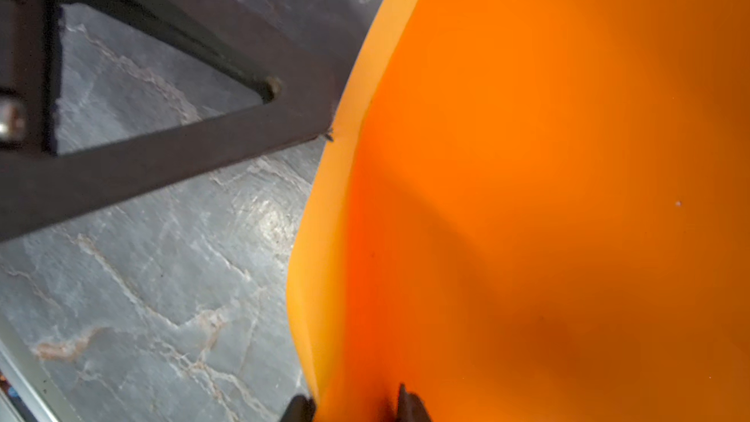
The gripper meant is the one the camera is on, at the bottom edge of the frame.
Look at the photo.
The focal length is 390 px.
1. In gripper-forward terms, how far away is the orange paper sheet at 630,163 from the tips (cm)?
3.5
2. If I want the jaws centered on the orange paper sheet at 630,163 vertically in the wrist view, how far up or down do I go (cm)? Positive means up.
4.8
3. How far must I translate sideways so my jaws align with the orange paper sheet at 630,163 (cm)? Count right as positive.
7.7
